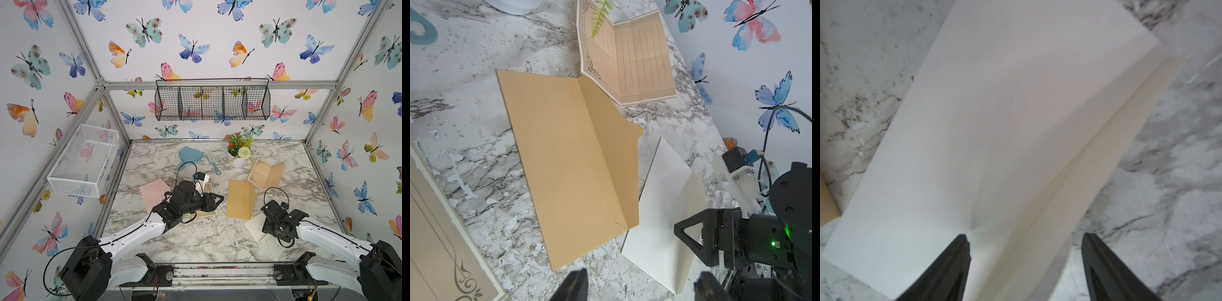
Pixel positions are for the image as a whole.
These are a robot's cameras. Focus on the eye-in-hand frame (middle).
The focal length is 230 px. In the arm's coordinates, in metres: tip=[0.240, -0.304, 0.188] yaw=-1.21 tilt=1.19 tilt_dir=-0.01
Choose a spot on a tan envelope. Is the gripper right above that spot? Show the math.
Tan envelope: pixel (562, 158)
Going straight down, the gripper lands at: (504, 296)
Error right in the picture ~ 0.027 m
Error up in the picture ~ 0.139 m
Picture right, in the arm's axes = (cos(yaw), sin(yaw)) = (cos(-1.21), sin(-1.21)) = (0.353, -0.936)
Picture up, in the arm's axes = (-sin(yaw), cos(yaw)) = (0.936, 0.353)
Move = error right * picture right + error up * picture up = 0.027 * (0.353, -0.936) + 0.139 * (0.936, 0.353) = (0.140, 0.024) m
Goal = tip + move = (0.240, -0.304) + (0.140, 0.024) = (0.380, -0.280) m
Length of the move = sqrt(0.140**2 + 0.024**2) = 0.142 m
Lined up (within 0.02 m)? 0.142 >= 0.02, so no
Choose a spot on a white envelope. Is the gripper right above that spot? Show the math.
White envelope: pixel (662, 209)
Going straight down, the gripper lands at: (504, 296)
Error right in the picture ~ 0.207 m
Error up in the picture ~ 0.120 m
Picture right, in the arm's axes = (cos(yaw), sin(yaw)) = (cos(-1.21), sin(-1.21)) = (0.353, -0.936)
Picture up, in the arm's axes = (-sin(yaw), cos(yaw)) = (0.936, 0.353)
Move = error right * picture right + error up * picture up = 0.207 * (0.353, -0.936) + 0.120 * (0.936, 0.353) = (0.185, -0.151) m
Goal = tip + move = (0.240, -0.304) + (0.185, -0.151) = (0.425, -0.455) m
Length of the move = sqrt(0.185**2 + (-0.151)**2) = 0.239 m
Lined up (within 0.02 m)? 0.239 >= 0.02, so no
